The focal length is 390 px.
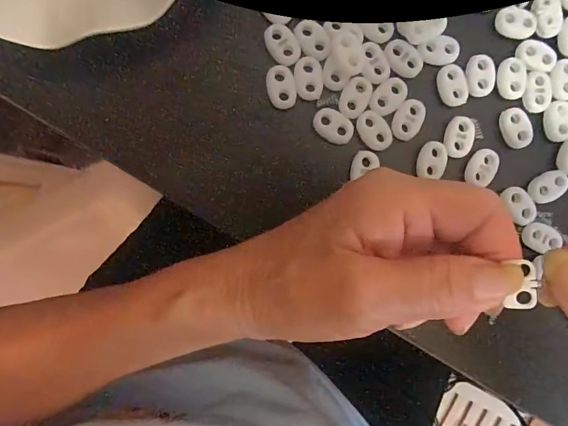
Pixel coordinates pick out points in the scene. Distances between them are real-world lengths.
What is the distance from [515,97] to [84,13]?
0.752 ft

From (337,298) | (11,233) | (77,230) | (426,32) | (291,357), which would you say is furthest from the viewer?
(77,230)

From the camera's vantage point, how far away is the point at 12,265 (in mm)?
1004

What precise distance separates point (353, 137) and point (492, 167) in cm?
7.9

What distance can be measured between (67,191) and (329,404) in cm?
94.0

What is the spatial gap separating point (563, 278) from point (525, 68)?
13.5 centimetres

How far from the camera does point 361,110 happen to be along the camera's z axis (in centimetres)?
21.2

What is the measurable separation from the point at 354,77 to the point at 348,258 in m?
0.116

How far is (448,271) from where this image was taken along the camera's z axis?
0.455 feet

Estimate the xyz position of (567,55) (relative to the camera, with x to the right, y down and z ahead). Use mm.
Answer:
(161, -89, 222)

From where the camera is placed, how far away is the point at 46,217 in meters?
1.015

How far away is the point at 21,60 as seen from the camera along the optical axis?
0.577 feet

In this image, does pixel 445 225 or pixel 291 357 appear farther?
pixel 291 357

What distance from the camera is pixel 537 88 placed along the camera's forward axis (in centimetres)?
21.8

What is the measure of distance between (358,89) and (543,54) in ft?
0.350

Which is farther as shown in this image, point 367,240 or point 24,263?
point 24,263

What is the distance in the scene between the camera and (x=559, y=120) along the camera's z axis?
0.219 metres

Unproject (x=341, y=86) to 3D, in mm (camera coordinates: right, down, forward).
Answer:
(31, -68, 212)

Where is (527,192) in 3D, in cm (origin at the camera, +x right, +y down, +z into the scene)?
(13.5, -1.1, 21.7)

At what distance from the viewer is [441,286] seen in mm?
135

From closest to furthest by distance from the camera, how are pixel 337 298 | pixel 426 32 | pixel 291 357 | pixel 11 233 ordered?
pixel 337 298 → pixel 426 32 → pixel 291 357 → pixel 11 233

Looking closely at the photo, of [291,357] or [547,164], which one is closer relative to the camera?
[547,164]

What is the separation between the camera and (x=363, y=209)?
0.467 feet
